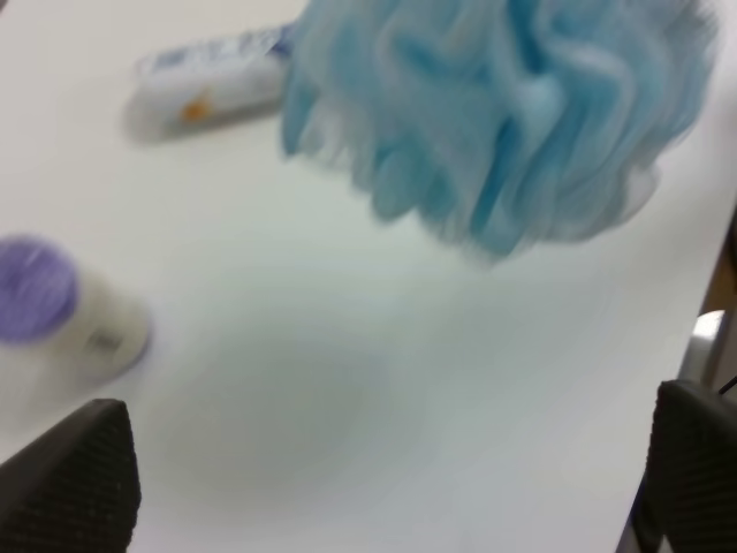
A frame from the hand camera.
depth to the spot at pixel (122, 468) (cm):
11.3
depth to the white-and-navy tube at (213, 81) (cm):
47.9
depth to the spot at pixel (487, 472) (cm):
44.2
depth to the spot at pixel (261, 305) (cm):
48.5
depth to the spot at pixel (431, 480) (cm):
44.3
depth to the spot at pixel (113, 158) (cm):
52.9
